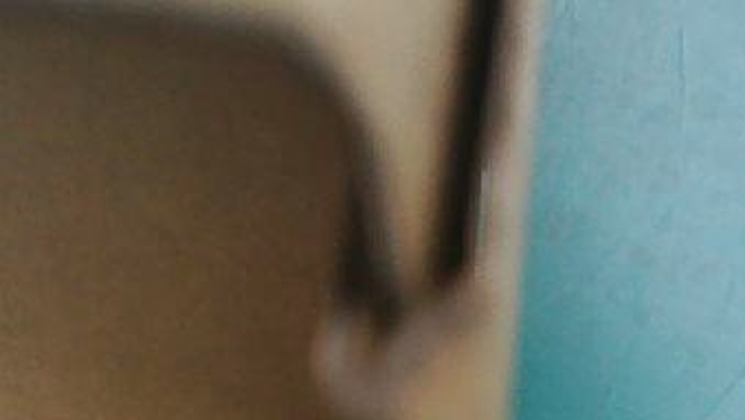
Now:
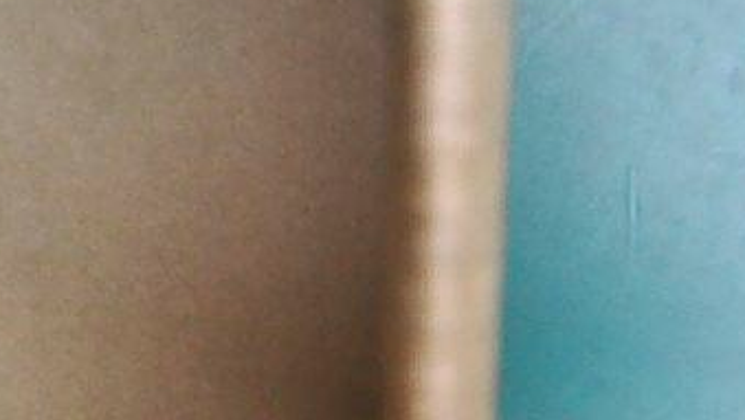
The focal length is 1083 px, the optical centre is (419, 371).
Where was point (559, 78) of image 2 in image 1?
out of view
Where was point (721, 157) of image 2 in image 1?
out of view
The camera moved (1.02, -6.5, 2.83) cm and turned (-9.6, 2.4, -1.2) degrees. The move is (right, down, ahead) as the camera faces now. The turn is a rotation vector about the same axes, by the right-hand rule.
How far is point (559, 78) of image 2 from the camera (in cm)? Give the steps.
In image 1: out of view, so can't triangulate
Depth ≈ 16.4 cm
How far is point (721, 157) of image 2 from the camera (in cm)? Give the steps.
In image 1: out of view, so can't triangulate
Depth ≈ 16.6 cm
